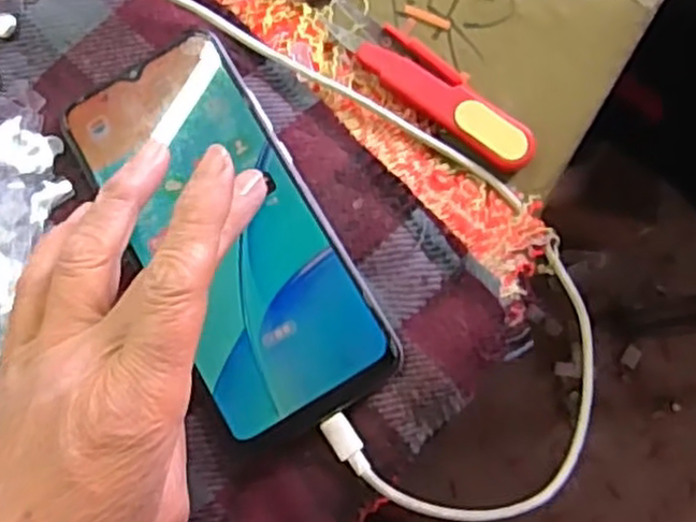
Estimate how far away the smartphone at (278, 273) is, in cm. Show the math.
Opposite edges: (131, 75), (330, 416)
Actual size across the view ≈ 15.6 cm
Size in the image = √((330 - 131)² + (416 - 75)²) = 395 px
Focal length ≈ 770 px
Depth = focal length · actual size / size in the image = 770 · 15.6 / 395 = 30.4 cm
